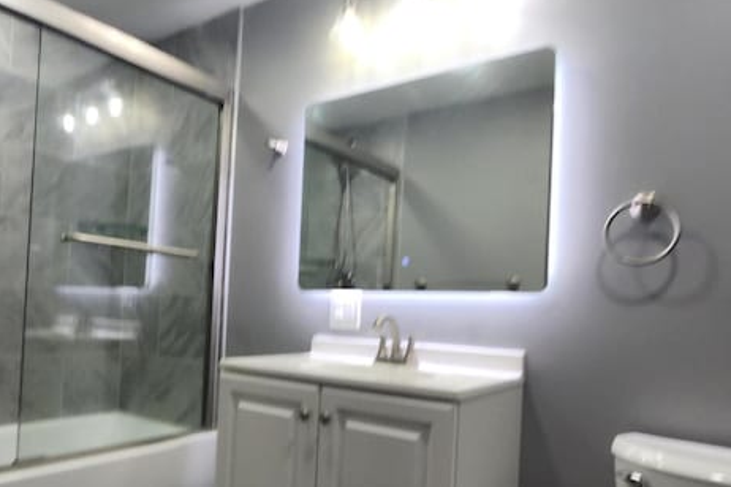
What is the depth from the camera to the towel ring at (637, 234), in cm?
137.1
